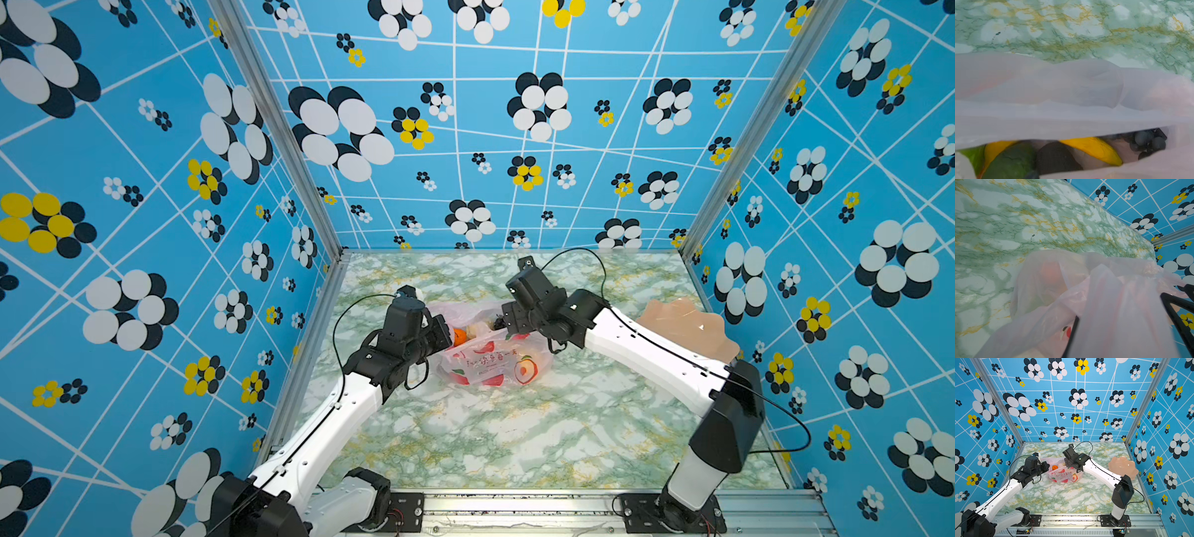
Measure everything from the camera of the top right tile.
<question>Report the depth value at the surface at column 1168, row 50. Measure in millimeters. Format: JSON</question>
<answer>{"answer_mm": 311}</answer>
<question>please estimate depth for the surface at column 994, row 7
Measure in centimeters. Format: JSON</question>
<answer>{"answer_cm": 38}</answer>
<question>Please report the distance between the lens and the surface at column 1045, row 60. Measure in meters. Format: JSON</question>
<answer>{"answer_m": 0.34}</answer>
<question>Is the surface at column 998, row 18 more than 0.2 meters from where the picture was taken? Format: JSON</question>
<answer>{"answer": true}</answer>
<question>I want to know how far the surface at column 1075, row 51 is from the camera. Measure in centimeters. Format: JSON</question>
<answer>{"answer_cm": 34}</answer>
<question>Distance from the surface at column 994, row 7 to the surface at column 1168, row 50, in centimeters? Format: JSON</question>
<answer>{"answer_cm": 32}</answer>
